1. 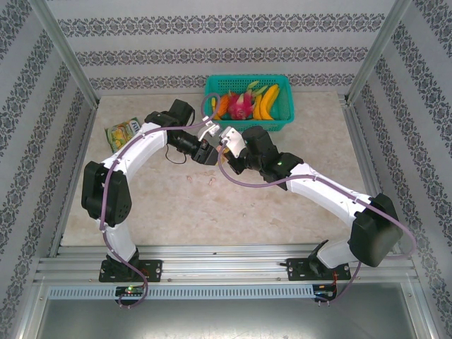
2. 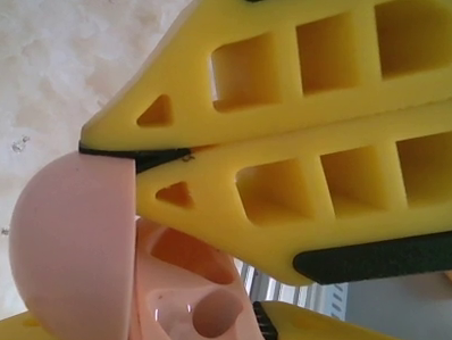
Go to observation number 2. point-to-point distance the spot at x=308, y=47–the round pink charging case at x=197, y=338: 49 millimeters
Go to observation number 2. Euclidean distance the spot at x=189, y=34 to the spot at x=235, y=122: 15 millimeters
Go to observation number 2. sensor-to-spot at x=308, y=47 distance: 71 millimeters
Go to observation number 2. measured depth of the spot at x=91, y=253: 59 millimeters
